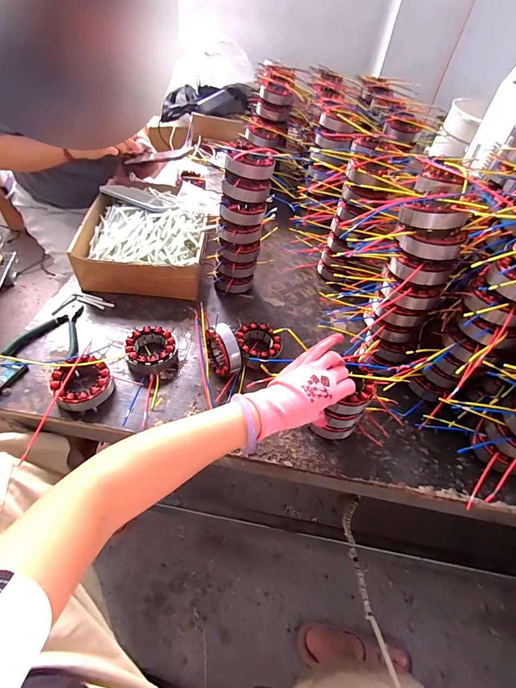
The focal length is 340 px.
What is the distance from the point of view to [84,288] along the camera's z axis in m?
0.67

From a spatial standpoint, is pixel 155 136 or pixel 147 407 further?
pixel 155 136

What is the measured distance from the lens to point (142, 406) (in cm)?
53.6

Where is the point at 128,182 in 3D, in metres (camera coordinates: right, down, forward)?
(-0.319, -0.398, 0.841)

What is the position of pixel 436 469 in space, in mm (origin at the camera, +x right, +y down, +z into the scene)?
(275, 193, 526)

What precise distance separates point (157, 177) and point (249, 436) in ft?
3.09

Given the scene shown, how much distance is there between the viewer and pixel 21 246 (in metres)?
1.56

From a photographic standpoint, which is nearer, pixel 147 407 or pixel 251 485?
pixel 147 407

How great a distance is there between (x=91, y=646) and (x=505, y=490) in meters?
0.59

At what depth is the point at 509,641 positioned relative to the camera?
2.703 ft

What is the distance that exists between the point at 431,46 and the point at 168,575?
6.212ft

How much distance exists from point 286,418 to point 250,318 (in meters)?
0.33

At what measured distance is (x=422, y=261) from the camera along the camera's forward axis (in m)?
0.49

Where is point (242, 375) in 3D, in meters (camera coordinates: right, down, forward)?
(-0.027, 0.056, 0.600)

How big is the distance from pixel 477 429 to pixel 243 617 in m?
0.70

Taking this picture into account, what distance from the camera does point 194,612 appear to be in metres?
0.82

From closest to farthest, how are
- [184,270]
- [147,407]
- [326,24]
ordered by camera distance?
[147,407] → [184,270] → [326,24]

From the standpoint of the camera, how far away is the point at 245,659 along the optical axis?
0.76 m

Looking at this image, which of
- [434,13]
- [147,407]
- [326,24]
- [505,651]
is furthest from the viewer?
[326,24]

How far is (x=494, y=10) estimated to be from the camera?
1170mm

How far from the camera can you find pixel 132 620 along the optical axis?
0.79m

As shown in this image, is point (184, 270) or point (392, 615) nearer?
point (184, 270)

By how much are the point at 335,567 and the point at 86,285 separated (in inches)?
35.83
